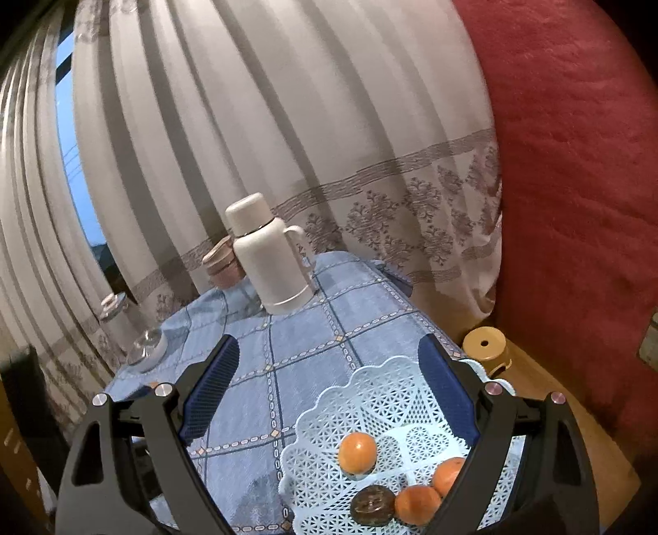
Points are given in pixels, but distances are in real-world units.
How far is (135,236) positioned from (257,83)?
0.589 m

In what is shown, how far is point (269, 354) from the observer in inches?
16.51

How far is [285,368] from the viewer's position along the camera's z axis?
14.80 inches

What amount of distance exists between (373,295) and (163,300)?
0.656 m

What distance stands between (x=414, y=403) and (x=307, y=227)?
23.73 inches

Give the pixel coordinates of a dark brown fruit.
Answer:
(372, 510)

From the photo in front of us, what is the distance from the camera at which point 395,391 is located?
0.805 feet

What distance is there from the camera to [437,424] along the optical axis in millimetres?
208

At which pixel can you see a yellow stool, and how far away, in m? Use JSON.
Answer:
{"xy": [485, 348], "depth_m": 0.862}

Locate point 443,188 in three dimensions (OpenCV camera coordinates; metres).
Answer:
(0.384, -0.265, 0.733)

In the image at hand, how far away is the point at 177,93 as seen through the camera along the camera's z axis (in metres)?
0.490

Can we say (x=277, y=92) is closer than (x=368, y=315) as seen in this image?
No

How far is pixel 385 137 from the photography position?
2.184ft

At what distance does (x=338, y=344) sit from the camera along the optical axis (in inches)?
15.11

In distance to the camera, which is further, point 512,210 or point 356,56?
point 512,210

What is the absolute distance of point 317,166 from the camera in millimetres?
670

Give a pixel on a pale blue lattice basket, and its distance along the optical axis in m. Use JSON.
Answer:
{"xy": [395, 387], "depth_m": 0.247}

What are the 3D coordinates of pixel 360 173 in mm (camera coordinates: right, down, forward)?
(100, -279, 696)

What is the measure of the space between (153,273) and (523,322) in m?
1.419

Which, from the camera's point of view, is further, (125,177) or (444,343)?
(125,177)
